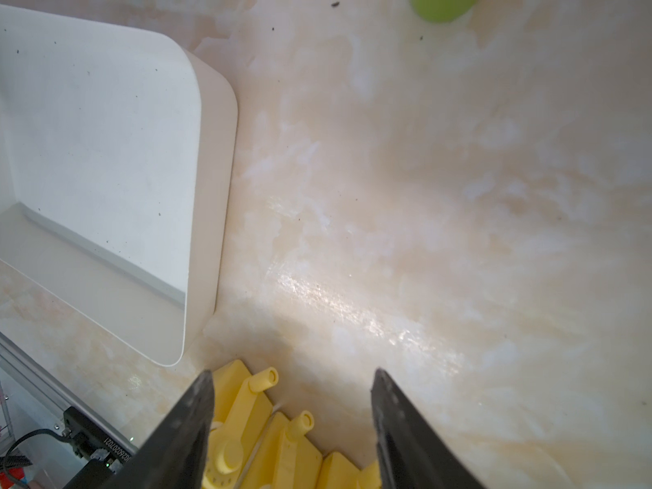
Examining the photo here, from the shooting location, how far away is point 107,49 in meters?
0.159

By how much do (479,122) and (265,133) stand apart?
0.104 m

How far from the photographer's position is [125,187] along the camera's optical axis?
18.9 centimetres

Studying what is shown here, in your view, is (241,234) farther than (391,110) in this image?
Yes

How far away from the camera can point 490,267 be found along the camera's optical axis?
0.142m

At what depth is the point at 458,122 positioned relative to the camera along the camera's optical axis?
0.127 m

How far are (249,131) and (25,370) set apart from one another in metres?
0.501

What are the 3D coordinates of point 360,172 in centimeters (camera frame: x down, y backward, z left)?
(-3.5, -14.5, -1.7)

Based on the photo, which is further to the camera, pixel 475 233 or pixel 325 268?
pixel 325 268

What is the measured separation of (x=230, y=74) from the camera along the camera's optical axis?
14.7 centimetres

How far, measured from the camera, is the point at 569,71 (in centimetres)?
11.3

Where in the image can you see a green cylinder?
[442,8]

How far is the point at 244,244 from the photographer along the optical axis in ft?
0.583

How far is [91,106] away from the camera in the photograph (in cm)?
17.6

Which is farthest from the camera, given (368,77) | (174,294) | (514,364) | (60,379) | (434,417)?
(60,379)

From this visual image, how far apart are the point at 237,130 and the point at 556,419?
220 mm

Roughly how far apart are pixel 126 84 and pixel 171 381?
237mm

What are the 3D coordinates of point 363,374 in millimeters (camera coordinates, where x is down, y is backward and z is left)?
(77, -180, -22)
